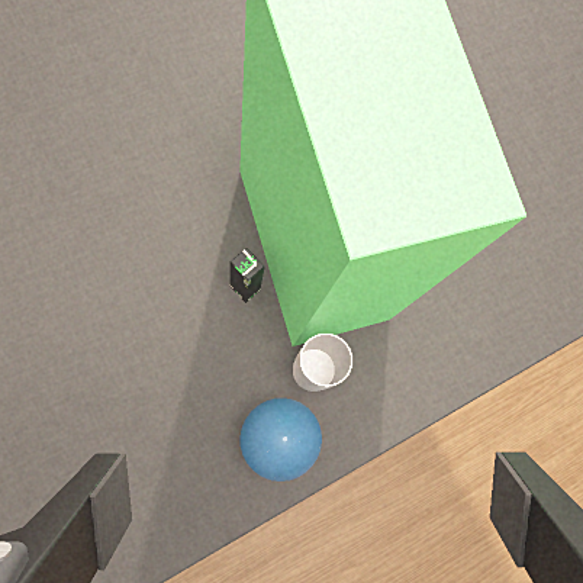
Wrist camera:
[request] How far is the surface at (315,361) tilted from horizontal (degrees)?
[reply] 0
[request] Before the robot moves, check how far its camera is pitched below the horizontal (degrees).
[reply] 73
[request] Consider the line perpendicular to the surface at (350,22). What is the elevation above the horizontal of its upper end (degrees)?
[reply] 90
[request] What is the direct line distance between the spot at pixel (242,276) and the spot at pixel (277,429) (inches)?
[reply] 5
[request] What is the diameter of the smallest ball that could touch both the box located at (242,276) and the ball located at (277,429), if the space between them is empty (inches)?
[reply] 4
